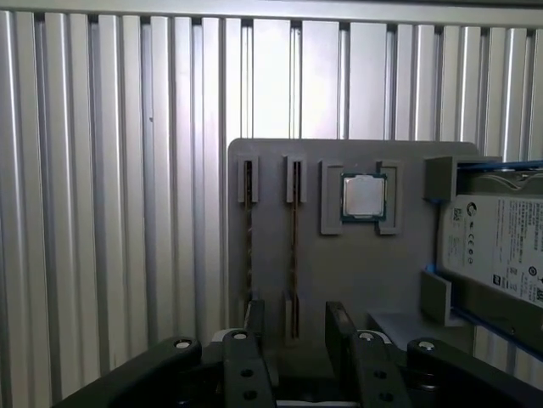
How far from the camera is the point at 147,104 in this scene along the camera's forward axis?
0.266m

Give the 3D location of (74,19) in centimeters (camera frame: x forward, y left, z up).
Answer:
(25.8, 15.4, 14.6)

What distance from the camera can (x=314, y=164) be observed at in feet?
0.871

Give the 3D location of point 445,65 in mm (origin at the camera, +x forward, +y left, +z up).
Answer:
(274, -143, 117)

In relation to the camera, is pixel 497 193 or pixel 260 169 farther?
pixel 260 169

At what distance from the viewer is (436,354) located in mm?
103

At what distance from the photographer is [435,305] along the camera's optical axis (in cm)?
25.6

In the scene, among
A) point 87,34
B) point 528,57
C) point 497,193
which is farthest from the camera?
point 528,57

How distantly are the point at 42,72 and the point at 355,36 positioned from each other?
0.249m

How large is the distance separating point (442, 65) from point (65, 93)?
30.3 centimetres

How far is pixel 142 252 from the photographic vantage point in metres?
0.271

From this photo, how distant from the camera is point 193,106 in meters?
0.266

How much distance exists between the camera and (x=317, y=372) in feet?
0.895

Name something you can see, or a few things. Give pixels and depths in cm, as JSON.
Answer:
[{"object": "grey fixture", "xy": [339, 273], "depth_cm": 27.4}, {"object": "silver processor chip", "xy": [364, 195], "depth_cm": 26.0}]

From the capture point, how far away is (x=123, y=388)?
3.21 inches

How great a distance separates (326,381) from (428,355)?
0.585 feet

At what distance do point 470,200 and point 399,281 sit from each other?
87 mm

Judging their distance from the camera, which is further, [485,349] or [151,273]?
[485,349]
